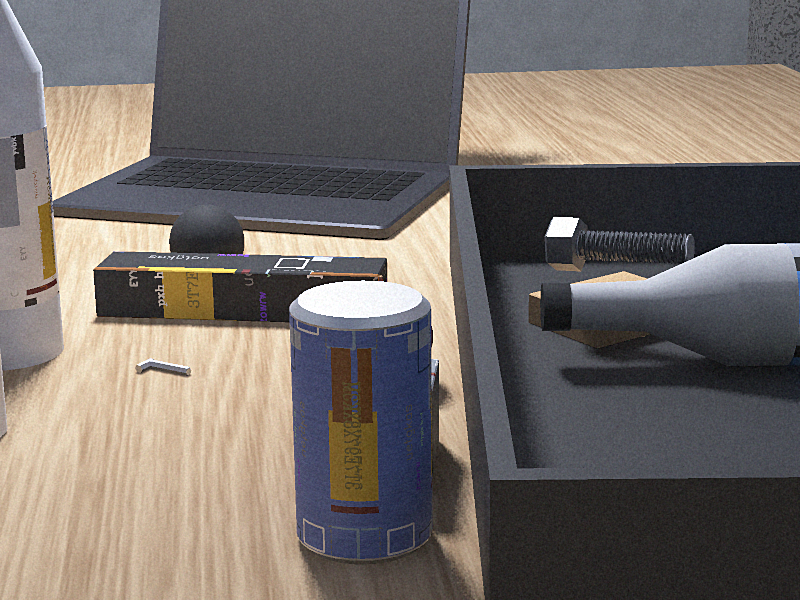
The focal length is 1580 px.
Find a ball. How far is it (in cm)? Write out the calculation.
Position in the image: (207, 232)
Endpoints: (171, 229), (241, 229)
Apparent span = 241 − 171 = 70 px
Actual span ≈ 5.2 cm
Depth = focal length × actual span / apparent span = 1580 × 5.2 / 70 = 117.4 cm
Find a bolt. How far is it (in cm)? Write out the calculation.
Position in the image: (584, 244)
Endpoints: (545, 244), (694, 244)
Apparent span = 694 − 545 = 149 px
Actual span ≈ 9.5 cm
Depth = focal length × actual span / apparent span = 1580 × 9.5 / 149 = 100.7 cm
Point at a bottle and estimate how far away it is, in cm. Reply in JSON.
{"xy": [698, 305], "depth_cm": 96.0}
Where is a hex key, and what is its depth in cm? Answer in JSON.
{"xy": [162, 367], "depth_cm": 100.3}
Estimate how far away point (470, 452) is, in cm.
85.8
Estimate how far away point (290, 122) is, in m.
1.534
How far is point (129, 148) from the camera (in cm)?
167.0
